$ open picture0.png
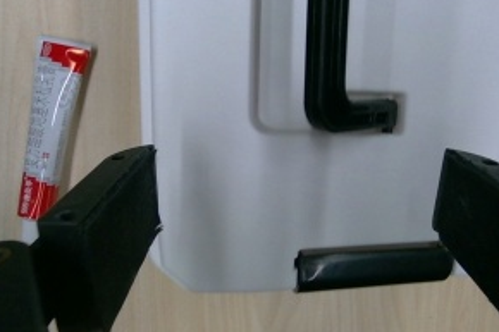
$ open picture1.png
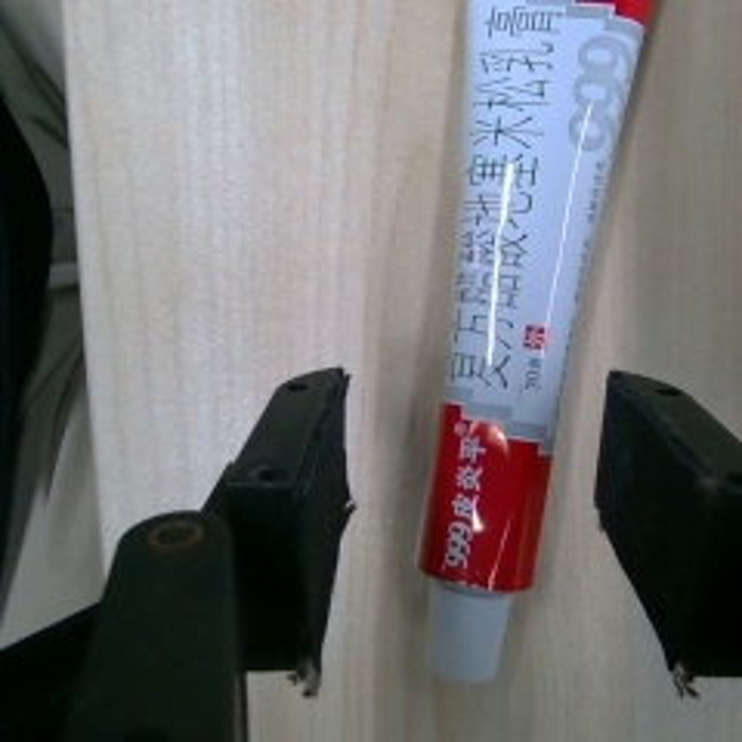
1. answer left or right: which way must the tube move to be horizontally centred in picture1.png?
left
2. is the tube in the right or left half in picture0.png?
left
